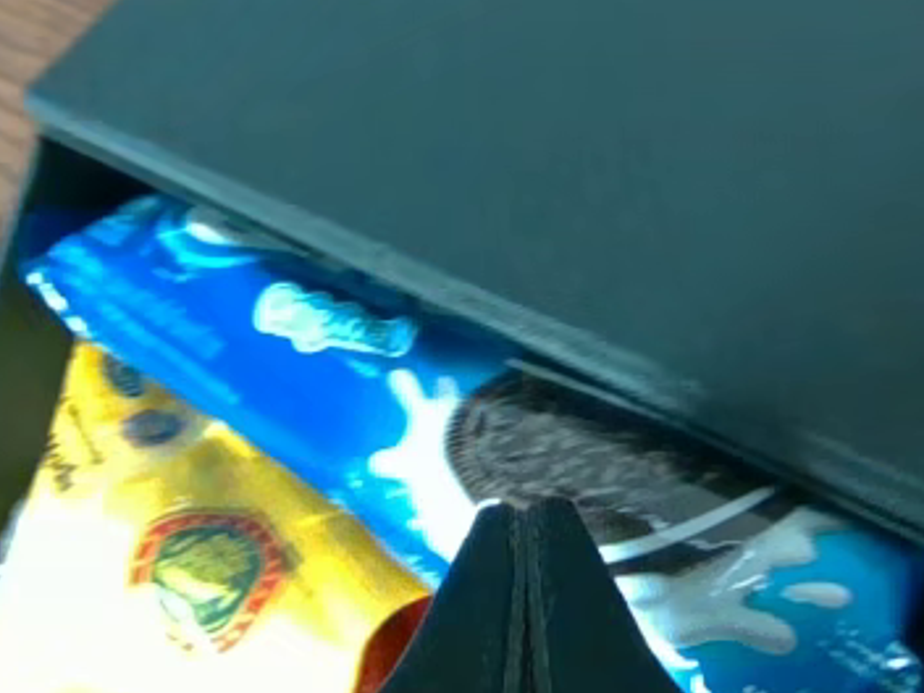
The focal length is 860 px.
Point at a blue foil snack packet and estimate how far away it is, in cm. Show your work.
Pixel: (397, 402)
Endpoints: (428, 582), (537, 366)
Size in pixels = sqrt((537 - 428)^2 + (582 - 366)^2) = 242 px
Actual size: about 3.4 cm
Depth = focal length * actual size / size in pixels = 860 * 3.4 / 242 = 12.1 cm
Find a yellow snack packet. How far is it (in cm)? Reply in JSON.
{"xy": [203, 607], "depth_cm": 13.9}
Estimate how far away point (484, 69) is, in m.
0.149
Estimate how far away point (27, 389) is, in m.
0.184
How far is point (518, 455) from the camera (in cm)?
11.9
